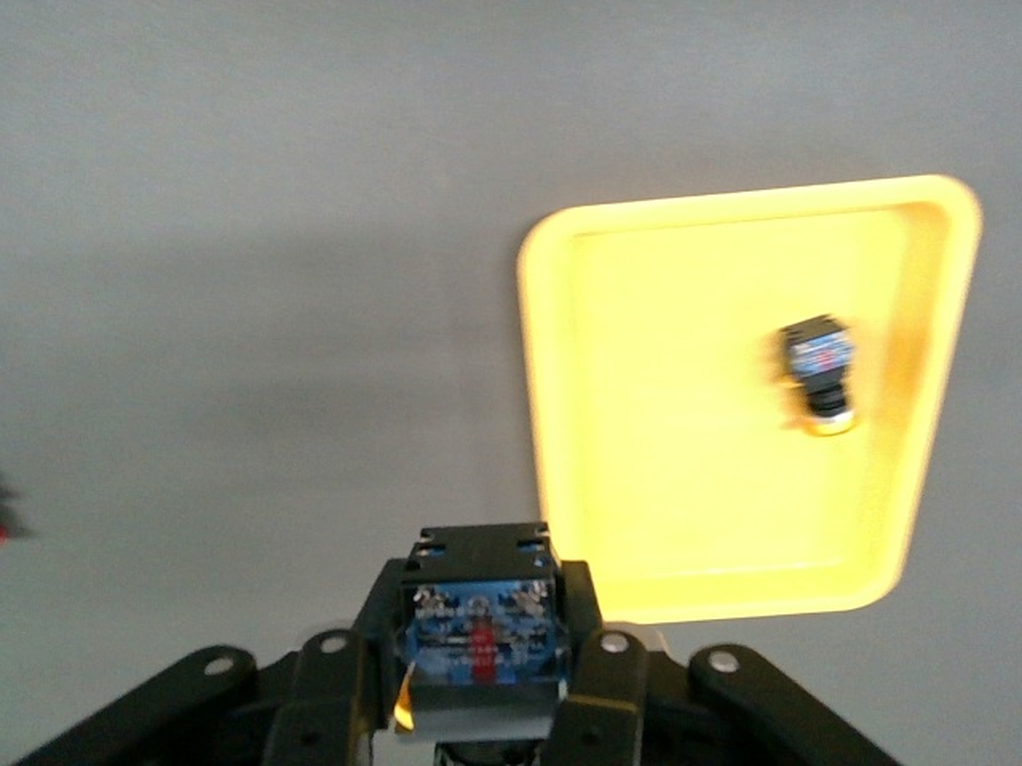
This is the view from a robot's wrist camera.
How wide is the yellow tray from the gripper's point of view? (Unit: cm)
That'd be about 27 cm.
